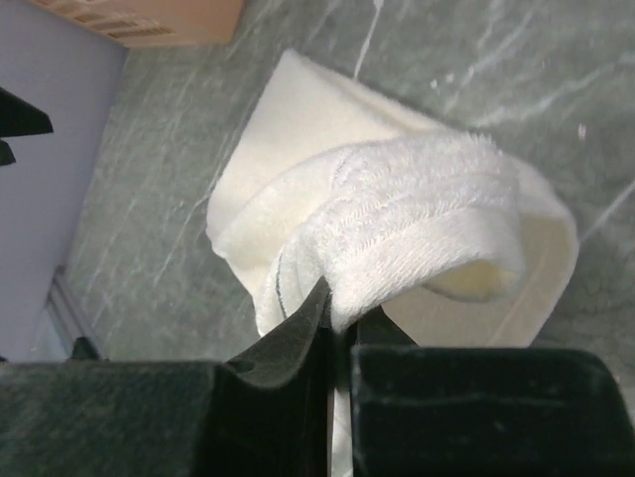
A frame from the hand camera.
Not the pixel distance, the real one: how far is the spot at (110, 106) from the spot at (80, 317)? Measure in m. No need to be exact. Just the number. 0.31
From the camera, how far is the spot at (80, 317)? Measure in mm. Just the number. 630
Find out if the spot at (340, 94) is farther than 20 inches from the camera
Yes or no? No
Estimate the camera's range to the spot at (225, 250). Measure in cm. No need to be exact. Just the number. 31
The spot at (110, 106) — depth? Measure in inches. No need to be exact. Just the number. 27
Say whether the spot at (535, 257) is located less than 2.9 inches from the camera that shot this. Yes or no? No
